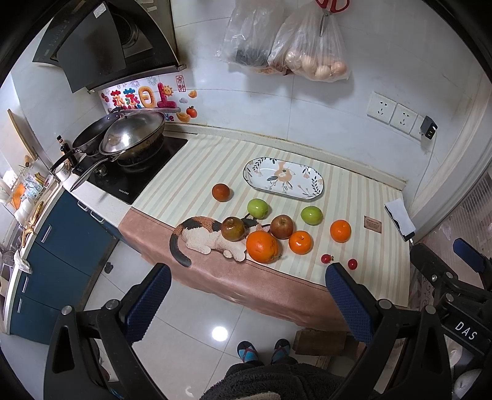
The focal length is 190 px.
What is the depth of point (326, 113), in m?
0.543
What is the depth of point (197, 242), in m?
0.507
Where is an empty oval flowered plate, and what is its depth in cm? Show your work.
Location: (258, 181)
Opposite edges: (243, 168), (324, 187)
Size in the image = √((324 − 243)² + (187 − 168)²) = 83 px
Actual size ≈ 28.0 cm
Distance = focal length × actual size / size in the image = 190 × 28.0 / 83 = 64.1 cm
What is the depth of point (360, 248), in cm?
47.7
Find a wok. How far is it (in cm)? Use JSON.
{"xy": [129, 137], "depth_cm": 57.1}
